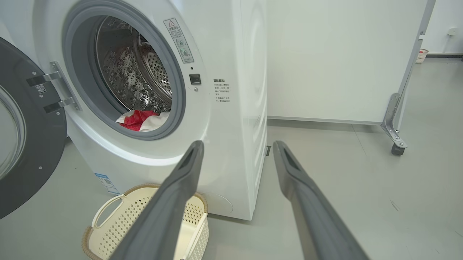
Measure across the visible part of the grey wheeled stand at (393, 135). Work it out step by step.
Actual size ≈ 26.3 cm
Endpoints: (389, 100), (396, 155)
Size in pixels = √((396 − 389)² + (155 − 100)²) = 55 px
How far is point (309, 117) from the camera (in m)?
0.968
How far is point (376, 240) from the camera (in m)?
0.498
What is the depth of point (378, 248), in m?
0.479
